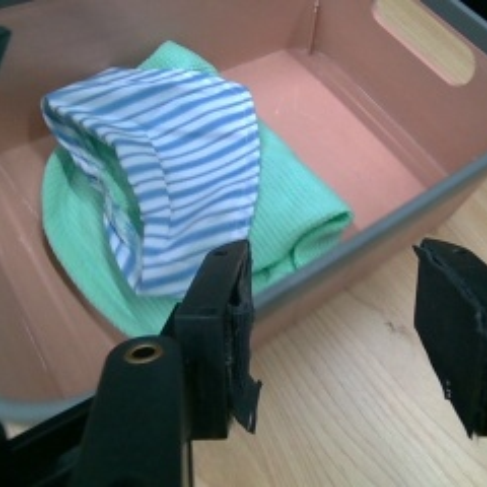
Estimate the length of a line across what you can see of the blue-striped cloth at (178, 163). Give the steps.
Real span ≈ 9.0 cm
Edges: (104, 201), (256, 124)
Span in pixels = √((256 − 104)² + (201 − 124)²) = 170 px
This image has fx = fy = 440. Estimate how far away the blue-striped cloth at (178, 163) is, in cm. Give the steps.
Distance = focal length × real span ÷ span in pixels = 440 × 9.0 ÷ 170 = 23.3 cm
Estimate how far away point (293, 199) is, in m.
0.23
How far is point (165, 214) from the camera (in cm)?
21.2
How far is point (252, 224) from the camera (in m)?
0.23
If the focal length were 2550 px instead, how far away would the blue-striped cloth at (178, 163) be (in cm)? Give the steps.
Distance = focal length × real span ÷ span in pixels = 2550 × 9.0 ÷ 170 = 135.0 cm
